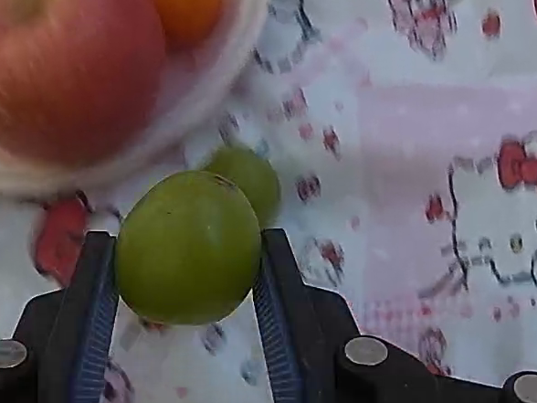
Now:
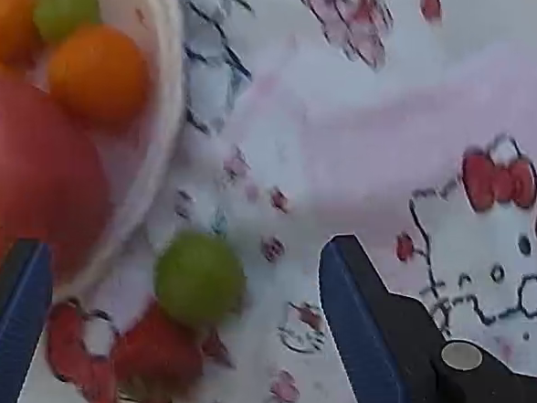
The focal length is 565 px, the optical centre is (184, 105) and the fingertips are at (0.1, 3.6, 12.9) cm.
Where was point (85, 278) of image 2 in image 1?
[102, 173]
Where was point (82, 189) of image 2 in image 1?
[147, 81]
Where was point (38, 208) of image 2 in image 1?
[117, 75]
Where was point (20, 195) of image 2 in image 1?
[106, 56]
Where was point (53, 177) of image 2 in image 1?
[135, 55]
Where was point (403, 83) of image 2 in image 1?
[455, 78]
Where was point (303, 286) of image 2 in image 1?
[328, 227]
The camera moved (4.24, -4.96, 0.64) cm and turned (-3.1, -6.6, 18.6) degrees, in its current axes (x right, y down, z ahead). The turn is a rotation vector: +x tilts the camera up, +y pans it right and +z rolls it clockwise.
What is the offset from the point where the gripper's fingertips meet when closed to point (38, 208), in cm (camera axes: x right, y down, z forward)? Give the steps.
In image 1: (117, 75)
Lens distortion: small
Without the rotation = (117, 75) rotated by (3.1, 6.6, -18.6) degrees = (170, 58)
Disparity in y = 58 - 208 = -150 px
Pixels from centre = 58 - 105 = -47 px
Depth = (focal length * move down - pixels from centre * move ahead) / disparity = (565 * (-4.96) - (-47) * 0.64) / (-150) = (-2802.4 - (-30.08)) / (-150) = -2772.32 / (-150) = 18.5 cm
Right of the camera: about -5.0 cm
Down from the camera: about 3.5 cm
Offset = (right, down, depth) - fingertips = (-5.0, 3.5, 18.5) - (0.1, 3.6, 12.9) = (-5.1, -0.1, 5.6) cm
Would the fingertips close on that exact spot? no
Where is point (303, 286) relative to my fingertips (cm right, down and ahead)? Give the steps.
In image 1: (328, 227)
Lens distortion: large, but it has little effect on this depth
Without the rotation = (328, 227) rotated by (3.1, 6.6, -18.6) degrees = (425, 136)
Disparity in y = 136 - 286 = -150 px
Pixels from centre = 136 - 105 = 31 px
Depth = (focal length * move down - pixels from centre * move ahead) / disparity = (565 * (-4.96) - 31 * 0.64) / (-150) = (-2802.4 - 19.84) / (-150) = -2822.24 / (-150) = 18.8 cm
Right of the camera: about 4.2 cm
Down from the camera: about 6.4 cm
Offset = (right, down, depth) - fingertips = (4.2, 6.4, 18.8) - (0.1, 3.6, 12.9) = (4.1, 2.8, 5.9) cm
Would the fingertips close on that exact spot? no
